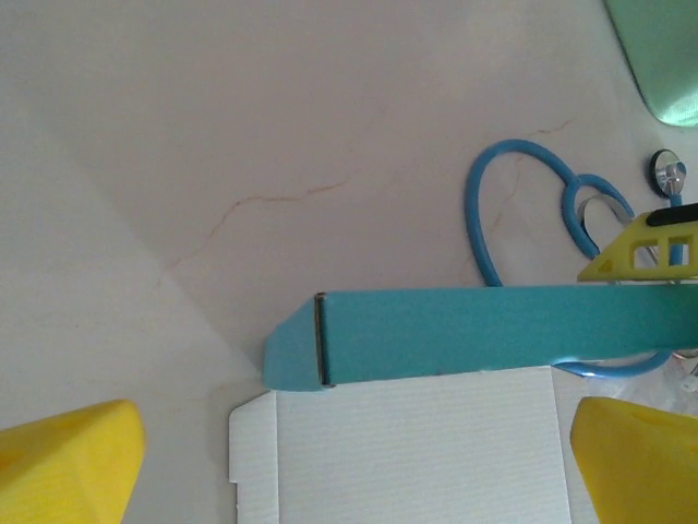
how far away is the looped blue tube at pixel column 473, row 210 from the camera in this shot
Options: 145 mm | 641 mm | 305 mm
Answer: 305 mm
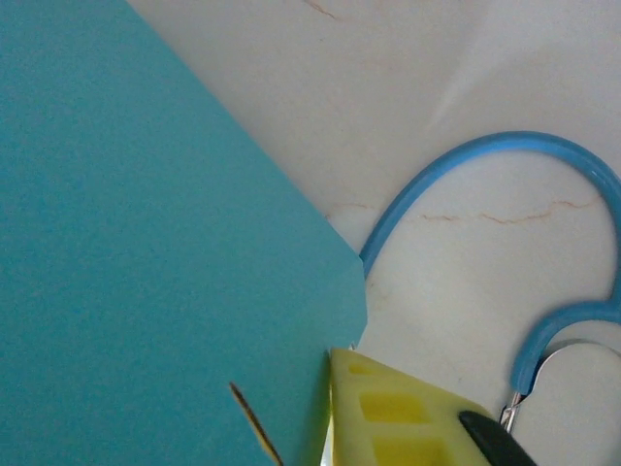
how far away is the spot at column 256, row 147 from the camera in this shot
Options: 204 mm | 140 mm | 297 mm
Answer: 204 mm
